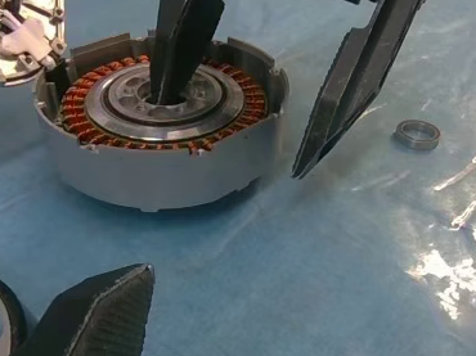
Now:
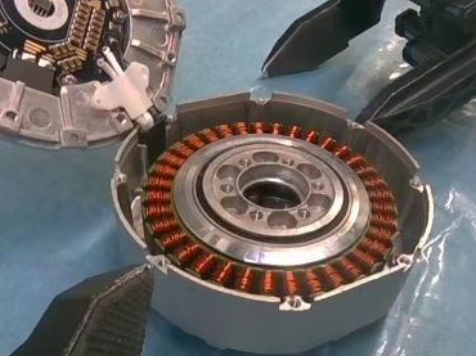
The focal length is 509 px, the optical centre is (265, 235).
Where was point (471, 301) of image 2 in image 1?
out of view
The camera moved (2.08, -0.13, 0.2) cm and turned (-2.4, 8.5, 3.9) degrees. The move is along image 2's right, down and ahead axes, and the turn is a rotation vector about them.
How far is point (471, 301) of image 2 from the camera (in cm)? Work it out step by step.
Same point in image 1: out of view, so can't triangulate
Depth ≈ 16.6 cm
